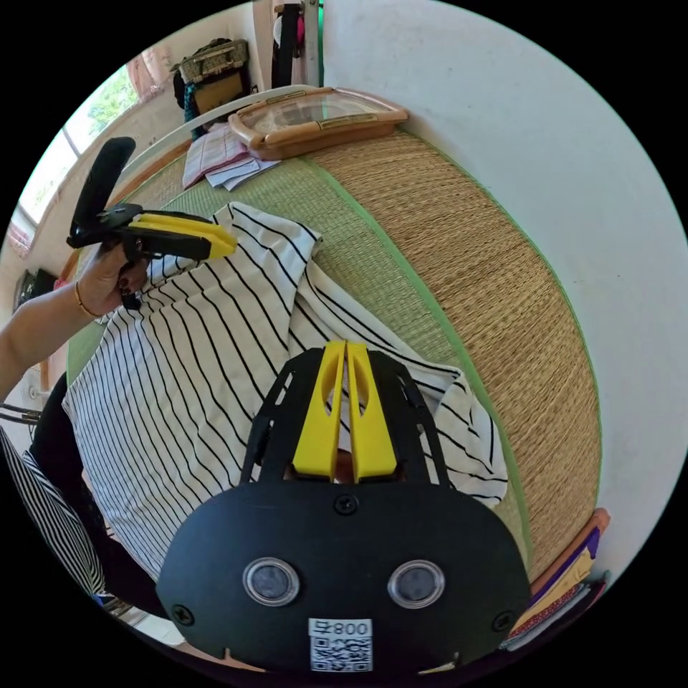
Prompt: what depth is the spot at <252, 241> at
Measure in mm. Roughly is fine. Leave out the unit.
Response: 204

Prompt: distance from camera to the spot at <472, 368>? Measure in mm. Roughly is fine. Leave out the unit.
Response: 190

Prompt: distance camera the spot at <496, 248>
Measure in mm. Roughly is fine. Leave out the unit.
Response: 216

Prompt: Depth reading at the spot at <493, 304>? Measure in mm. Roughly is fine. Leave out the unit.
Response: 203

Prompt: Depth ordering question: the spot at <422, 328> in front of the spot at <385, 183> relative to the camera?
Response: Yes

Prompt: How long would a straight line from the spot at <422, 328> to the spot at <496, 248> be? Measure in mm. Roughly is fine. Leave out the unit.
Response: 182

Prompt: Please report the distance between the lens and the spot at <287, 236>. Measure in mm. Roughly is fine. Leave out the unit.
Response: 197

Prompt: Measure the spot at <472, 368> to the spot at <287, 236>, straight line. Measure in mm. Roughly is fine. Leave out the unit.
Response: 248

